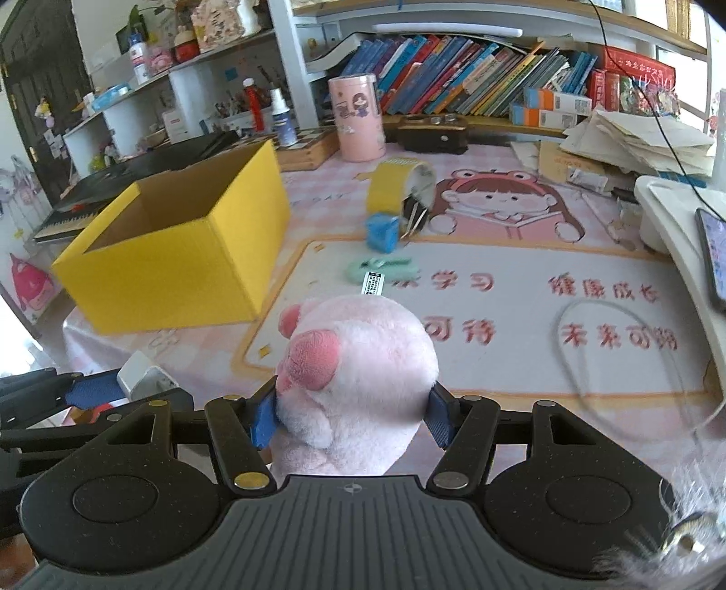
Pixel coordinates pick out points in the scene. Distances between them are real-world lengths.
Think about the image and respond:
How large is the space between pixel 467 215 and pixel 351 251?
0.516ft

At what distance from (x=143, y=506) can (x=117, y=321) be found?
1.238ft

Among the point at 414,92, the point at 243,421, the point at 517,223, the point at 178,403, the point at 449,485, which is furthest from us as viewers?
the point at 414,92

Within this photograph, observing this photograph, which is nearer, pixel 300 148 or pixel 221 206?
pixel 221 206

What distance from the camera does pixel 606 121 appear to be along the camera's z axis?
41.5 centimetres

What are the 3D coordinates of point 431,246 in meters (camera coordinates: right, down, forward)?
(0.090, -0.061, 0.368)

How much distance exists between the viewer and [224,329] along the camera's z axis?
0.325 meters

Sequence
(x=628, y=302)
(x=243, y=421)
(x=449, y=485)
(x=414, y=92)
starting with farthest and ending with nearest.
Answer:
(x=414, y=92), (x=628, y=302), (x=243, y=421), (x=449, y=485)

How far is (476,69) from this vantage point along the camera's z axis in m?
0.561

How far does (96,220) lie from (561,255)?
0.576 meters

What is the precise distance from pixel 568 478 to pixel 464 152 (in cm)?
63.3

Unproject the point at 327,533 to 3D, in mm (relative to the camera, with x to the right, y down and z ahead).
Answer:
(-4, 36, 44)

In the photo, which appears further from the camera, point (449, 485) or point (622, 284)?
point (622, 284)

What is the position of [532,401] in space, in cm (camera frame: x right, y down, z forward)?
(13.3, 7.4, 21.6)

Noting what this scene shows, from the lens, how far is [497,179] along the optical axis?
475 millimetres

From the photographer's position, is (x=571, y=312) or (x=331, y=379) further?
(x=571, y=312)

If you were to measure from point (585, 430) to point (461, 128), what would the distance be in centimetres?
59.8

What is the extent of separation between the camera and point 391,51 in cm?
59.1

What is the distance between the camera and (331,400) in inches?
3.99

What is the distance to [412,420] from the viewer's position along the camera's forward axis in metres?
0.111

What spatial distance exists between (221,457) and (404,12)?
89.3 centimetres

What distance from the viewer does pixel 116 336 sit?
0.347 m

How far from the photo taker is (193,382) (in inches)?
11.29
